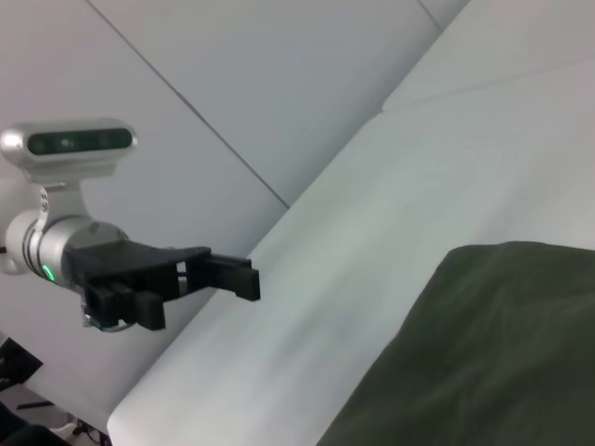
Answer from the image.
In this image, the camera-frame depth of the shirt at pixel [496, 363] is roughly 37.2 cm.
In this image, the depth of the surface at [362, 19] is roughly 100.4 cm.
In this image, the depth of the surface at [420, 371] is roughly 41.2 cm.
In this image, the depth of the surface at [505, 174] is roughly 53.4 cm.
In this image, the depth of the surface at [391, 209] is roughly 65.6 cm.
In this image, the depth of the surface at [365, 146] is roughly 87.9 cm.
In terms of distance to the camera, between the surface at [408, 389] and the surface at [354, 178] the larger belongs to the surface at [354, 178].
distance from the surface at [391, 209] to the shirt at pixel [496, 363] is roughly 30.1 cm
